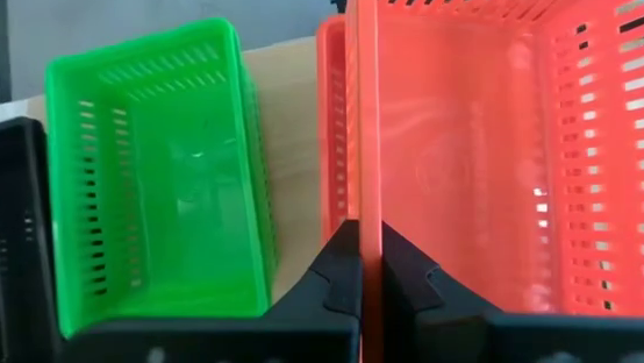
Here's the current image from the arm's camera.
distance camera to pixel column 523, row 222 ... 19.1 centimeters
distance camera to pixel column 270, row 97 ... 24.9 centimeters
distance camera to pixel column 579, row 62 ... 17.9 centimeters
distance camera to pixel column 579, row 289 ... 18.4 centimeters
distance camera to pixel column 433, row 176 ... 18.6 centimeters
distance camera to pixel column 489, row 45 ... 19.3 centimeters
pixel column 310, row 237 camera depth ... 23.9 centimeters
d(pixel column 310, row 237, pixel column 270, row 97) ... 9.7 centimeters
